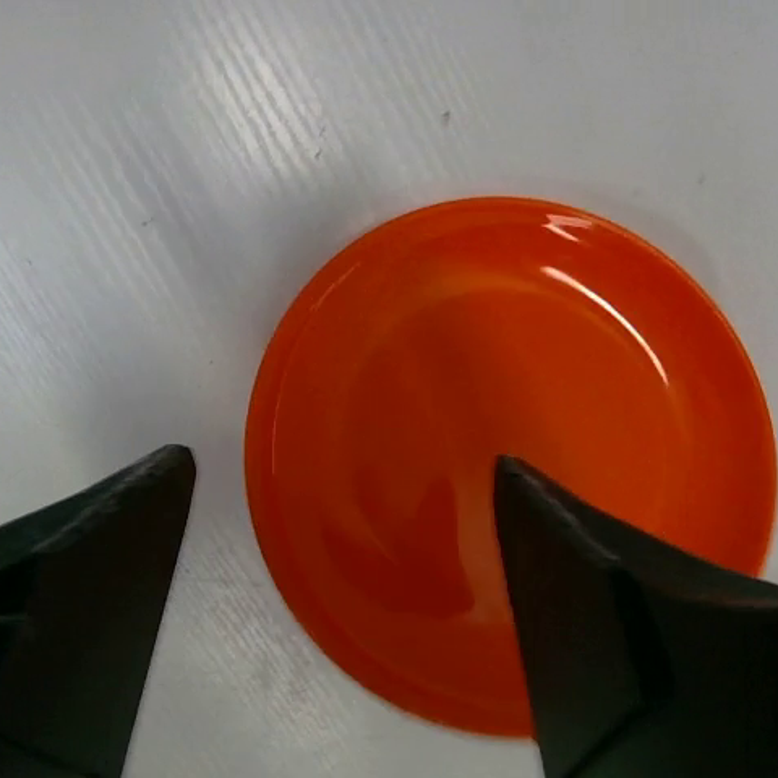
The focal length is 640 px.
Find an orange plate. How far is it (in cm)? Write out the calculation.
Location: (474, 331)
Endpoints: (285, 599), (708, 298)
Size in the image = sqrt((708 - 285)^2 + (599 - 298)^2) = 519 px
Actual size: about 15.9 cm
Distance = focal length * actual size / size in the image = 640 * 15.9 / 519 = 19.6 cm
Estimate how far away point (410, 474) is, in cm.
20.7
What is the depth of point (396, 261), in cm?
18.5
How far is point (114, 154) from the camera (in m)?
0.180
